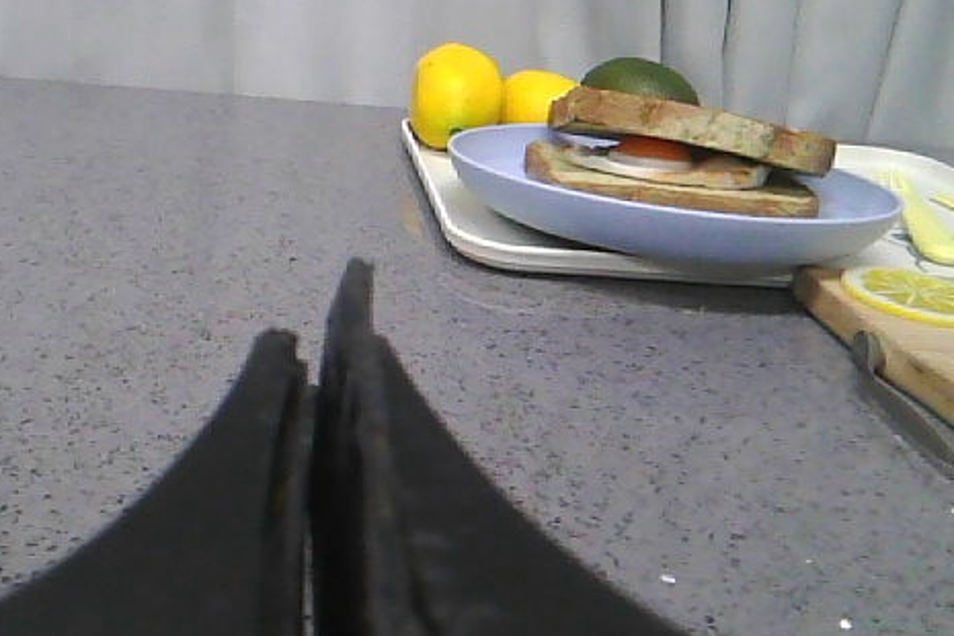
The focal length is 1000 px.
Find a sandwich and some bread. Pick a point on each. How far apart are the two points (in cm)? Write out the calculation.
Sandwich: pixel (620, 144), depth ≈ 53.4 cm
Bread: pixel (587, 109), depth ≈ 51.1 cm
Difference in the image plane ≈ 2.9 cm
Depth difference = 53.4 - 51.1 = 2.3 cm
Distance = sqrt(difference in the image plane^2 + depth difference^2) = sqrt(2.9^2 + 2.3^2) = 3.7 cm
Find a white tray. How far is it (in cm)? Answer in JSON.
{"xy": [491, 241], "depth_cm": 46.2}
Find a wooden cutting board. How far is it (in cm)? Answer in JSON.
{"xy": [934, 364], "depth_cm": 37.0}
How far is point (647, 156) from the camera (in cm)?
52.1
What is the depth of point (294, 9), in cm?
77.0
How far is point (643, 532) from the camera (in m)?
0.28
